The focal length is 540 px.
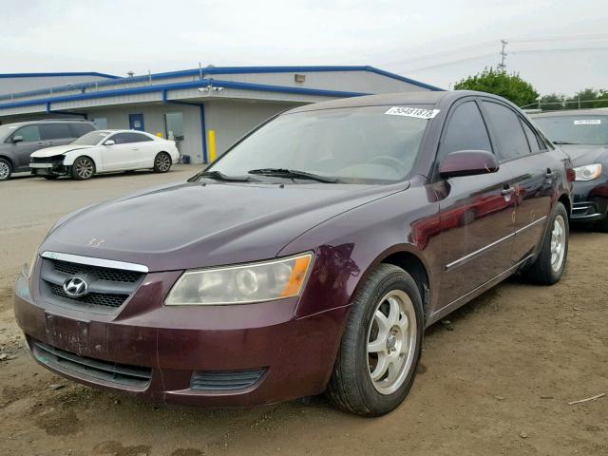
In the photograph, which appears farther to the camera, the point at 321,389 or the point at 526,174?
the point at 526,174

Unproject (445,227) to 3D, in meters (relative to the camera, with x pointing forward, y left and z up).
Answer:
(3.04, -0.79, 0.00)

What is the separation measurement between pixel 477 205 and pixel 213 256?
1868 millimetres

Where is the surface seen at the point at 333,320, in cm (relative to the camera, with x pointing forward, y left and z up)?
(227, -13, -39)

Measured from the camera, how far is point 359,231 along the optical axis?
247 centimetres

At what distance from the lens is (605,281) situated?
4797mm

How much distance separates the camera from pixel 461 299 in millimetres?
3381

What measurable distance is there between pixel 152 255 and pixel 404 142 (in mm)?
1747

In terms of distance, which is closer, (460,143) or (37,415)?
(37,415)

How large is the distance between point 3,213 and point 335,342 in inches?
343

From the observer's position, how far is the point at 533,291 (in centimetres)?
460

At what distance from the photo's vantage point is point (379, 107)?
3.65 meters

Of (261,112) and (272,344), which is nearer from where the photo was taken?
(272,344)

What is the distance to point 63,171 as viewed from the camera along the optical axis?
48.8 ft

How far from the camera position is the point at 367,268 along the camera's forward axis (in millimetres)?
2414

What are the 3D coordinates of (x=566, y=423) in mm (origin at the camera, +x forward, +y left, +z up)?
(2561, -1239, -921)

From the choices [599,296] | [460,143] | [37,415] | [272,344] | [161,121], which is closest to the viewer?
[272,344]

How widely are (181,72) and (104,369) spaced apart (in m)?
23.7

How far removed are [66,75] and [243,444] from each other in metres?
49.0

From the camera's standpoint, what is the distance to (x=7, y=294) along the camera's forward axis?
470 cm

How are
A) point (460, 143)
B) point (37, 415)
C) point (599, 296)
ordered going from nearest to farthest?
1. point (37, 415)
2. point (460, 143)
3. point (599, 296)

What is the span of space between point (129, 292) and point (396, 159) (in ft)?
5.75

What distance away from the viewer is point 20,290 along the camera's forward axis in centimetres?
269
